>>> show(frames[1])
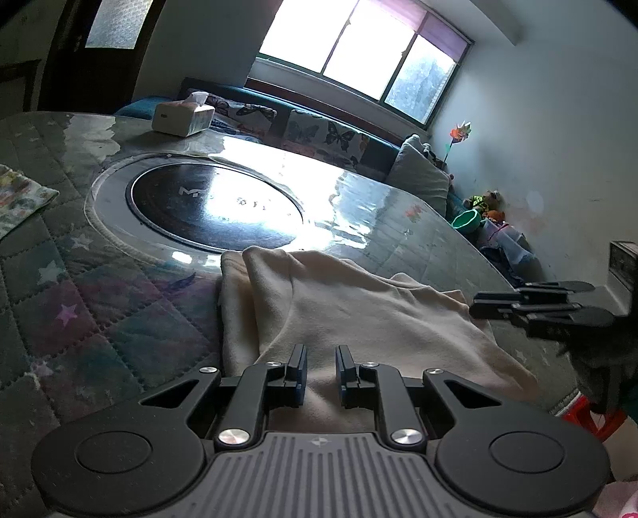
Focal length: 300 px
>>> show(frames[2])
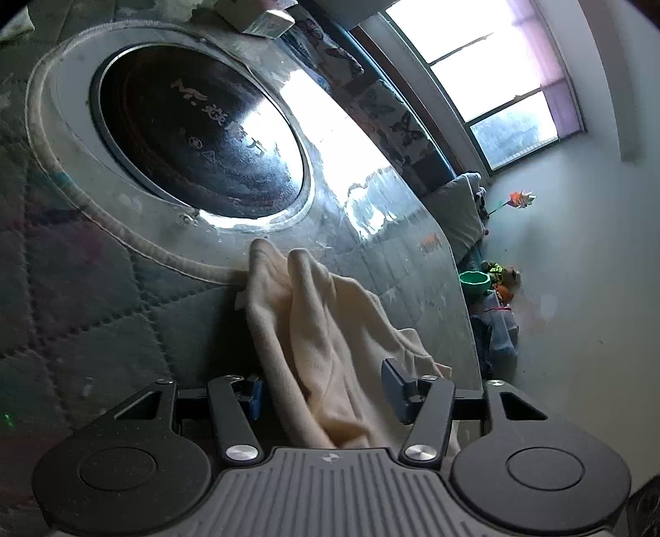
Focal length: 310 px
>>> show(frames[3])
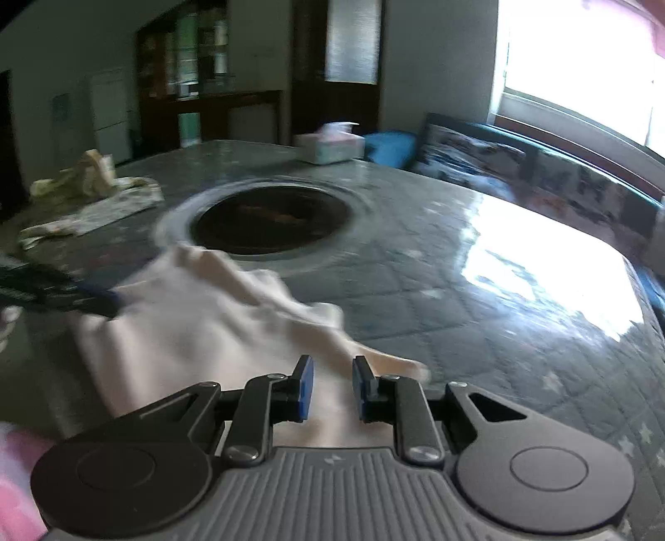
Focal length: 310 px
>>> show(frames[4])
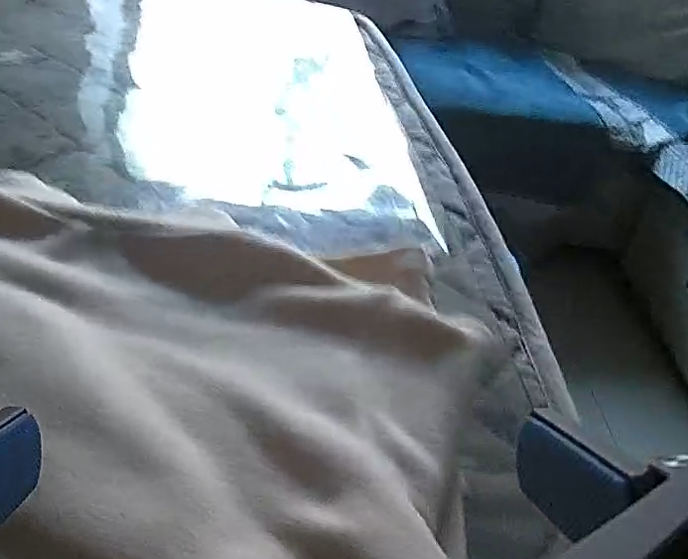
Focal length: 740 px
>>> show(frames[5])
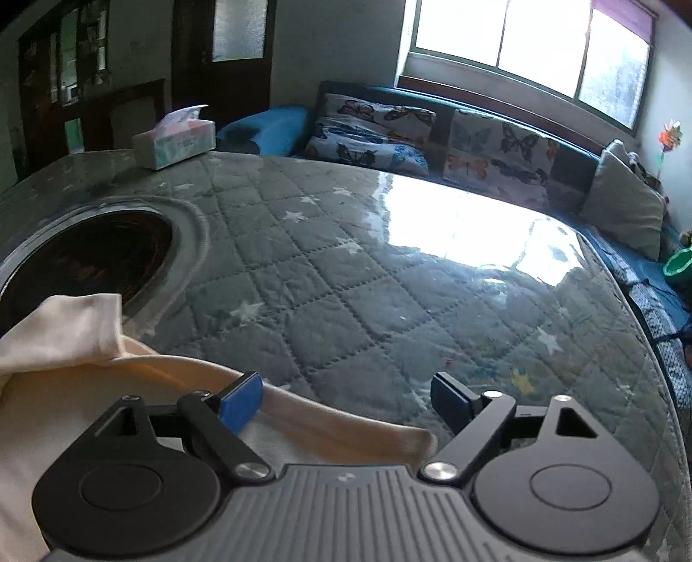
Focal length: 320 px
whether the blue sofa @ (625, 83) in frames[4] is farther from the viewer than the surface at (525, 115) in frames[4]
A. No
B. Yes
B
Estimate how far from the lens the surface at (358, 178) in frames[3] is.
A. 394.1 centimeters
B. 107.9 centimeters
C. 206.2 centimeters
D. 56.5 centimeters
D
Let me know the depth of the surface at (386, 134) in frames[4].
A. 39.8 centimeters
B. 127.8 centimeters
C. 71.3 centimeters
A
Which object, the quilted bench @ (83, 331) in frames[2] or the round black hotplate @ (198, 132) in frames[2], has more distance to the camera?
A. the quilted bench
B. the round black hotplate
B
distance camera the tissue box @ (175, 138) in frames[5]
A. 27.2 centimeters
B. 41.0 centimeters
B
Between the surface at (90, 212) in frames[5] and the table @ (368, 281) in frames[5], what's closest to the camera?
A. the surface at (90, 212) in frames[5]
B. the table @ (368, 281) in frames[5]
B
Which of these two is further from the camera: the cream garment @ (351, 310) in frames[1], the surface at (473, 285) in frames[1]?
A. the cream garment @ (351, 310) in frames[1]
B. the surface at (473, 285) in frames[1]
B
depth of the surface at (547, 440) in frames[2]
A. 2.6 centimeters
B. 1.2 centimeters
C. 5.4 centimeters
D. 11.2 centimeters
C
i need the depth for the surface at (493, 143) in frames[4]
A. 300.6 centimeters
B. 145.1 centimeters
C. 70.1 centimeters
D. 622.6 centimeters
B
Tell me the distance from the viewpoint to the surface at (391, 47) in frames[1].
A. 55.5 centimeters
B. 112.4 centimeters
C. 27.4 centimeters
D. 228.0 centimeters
D
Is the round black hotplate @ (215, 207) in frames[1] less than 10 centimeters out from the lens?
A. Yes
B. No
B
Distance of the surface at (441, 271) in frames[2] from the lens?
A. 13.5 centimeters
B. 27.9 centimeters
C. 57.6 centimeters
C
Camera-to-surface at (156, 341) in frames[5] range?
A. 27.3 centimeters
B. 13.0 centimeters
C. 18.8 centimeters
C
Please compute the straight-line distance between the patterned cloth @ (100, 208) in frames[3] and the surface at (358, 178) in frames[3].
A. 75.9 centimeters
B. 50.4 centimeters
B
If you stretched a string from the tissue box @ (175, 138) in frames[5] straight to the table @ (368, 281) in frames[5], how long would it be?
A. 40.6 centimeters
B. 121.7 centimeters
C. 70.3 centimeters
A
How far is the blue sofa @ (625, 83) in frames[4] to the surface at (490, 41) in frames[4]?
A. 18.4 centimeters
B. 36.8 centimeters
B
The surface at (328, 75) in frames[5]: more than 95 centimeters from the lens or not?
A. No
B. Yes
B
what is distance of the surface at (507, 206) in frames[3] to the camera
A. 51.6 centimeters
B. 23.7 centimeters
A
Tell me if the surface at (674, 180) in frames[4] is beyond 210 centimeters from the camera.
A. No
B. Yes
A
